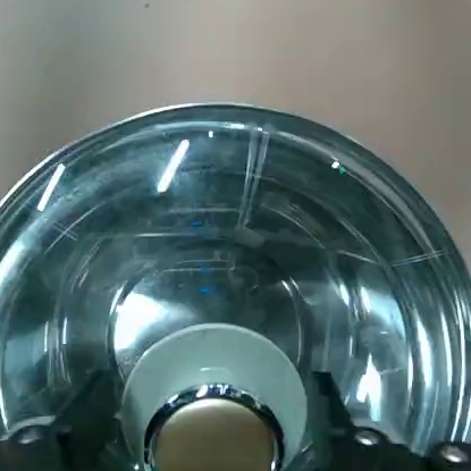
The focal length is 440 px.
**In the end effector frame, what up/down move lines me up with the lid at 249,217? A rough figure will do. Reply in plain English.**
Nudge it 57 millimeters up.

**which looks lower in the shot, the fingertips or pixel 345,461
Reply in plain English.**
In the shot, pixel 345,461 appears lower than the fingertips.

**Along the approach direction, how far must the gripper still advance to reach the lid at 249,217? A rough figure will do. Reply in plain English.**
58 millimeters along the approach axis.

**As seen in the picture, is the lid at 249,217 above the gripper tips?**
Yes.

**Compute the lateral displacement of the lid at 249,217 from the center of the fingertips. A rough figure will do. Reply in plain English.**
From here, 13 millimeters right.

